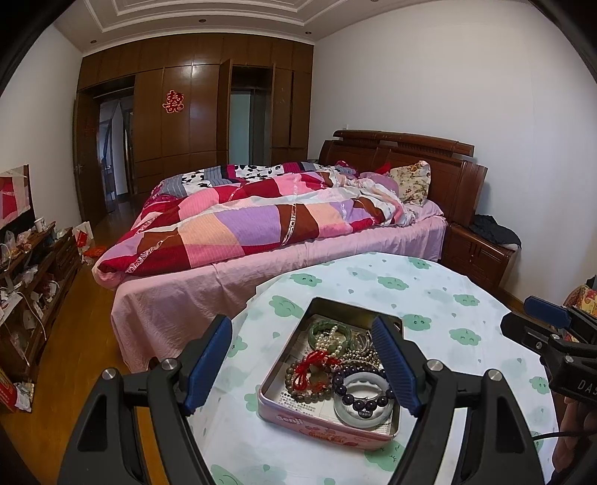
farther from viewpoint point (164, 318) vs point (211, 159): Point (211, 159)
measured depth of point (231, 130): 11.0 feet
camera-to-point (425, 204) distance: 4.8 feet
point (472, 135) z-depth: 4.1 feet
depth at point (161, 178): 8.3 feet
